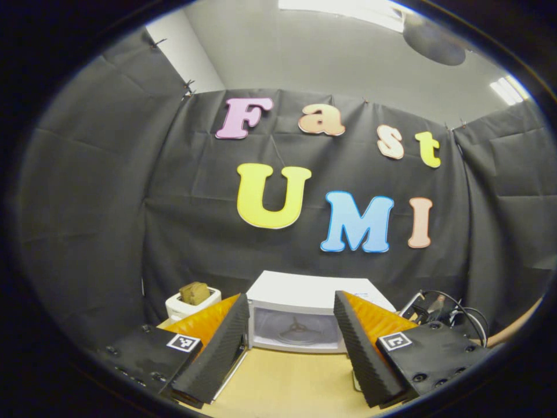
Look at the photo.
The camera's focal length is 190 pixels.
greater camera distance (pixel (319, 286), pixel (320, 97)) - pixel (320, 97)
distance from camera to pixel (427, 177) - 795 millimetres
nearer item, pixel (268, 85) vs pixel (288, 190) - pixel (288, 190)
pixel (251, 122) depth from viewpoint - 933 millimetres
